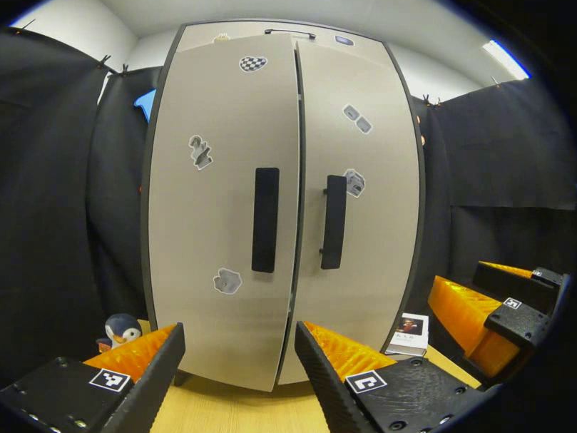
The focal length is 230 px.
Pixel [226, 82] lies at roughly 286 mm from the camera.
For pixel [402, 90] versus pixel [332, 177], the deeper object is pixel [402, 90].
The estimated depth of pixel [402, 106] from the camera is 346 mm.
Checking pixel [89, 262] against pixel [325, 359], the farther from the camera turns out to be pixel [89, 262].
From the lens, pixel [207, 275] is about 301 mm away.
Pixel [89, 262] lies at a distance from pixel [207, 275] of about 714 mm.
